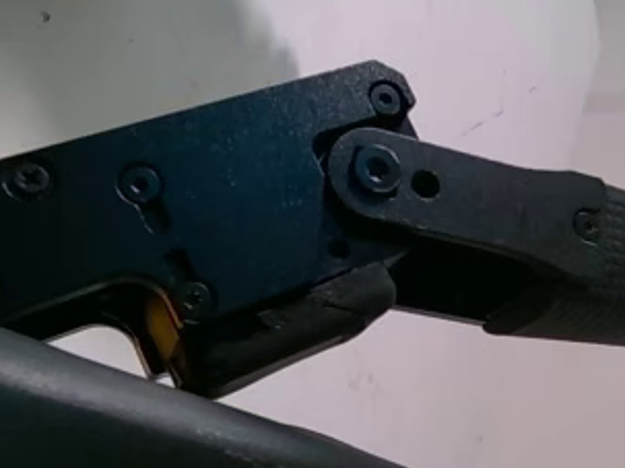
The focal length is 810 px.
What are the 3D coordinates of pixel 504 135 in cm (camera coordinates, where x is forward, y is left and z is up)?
(64.4, -15.4, 7.9)

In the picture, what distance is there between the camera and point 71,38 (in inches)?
11.12

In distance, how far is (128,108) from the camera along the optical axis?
11.98 inches

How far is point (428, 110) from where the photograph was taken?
1.722 ft

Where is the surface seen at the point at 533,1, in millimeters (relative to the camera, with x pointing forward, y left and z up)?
(693, -190, 200)

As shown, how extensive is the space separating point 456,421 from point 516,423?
147 mm

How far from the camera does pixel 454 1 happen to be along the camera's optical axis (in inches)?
21.83

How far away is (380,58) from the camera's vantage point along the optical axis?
470mm

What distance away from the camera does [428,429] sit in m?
0.56

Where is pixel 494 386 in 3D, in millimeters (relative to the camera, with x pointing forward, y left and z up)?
(677, -156, -131)

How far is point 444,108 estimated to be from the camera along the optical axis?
548 mm

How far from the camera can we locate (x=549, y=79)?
29.33 inches

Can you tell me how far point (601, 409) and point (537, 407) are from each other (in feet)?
0.23

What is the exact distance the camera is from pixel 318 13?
41.2cm
